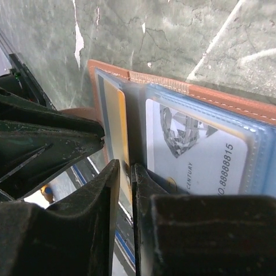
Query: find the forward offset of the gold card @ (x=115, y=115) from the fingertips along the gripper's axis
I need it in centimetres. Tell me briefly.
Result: Close to 2.5 cm.
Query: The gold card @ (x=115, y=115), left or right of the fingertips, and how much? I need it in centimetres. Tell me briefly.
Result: Looks like 0.9 cm left.
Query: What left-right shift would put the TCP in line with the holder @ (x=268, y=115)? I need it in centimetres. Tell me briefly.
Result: It's 4.6 cm right.
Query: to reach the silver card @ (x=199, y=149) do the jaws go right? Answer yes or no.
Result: Yes.
